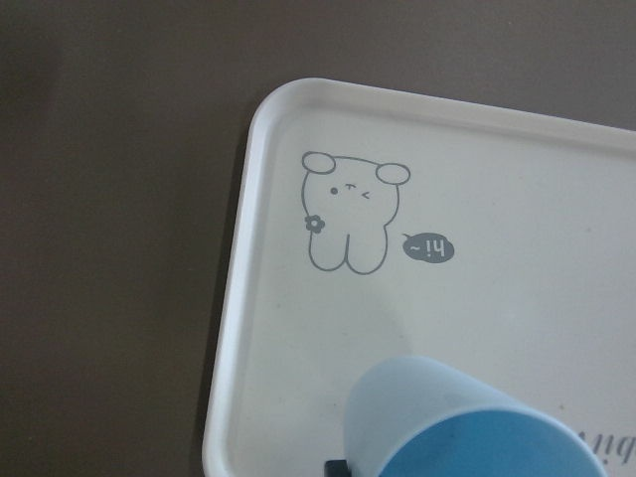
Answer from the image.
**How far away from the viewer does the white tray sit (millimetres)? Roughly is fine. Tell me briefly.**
Approximately 256 mm.

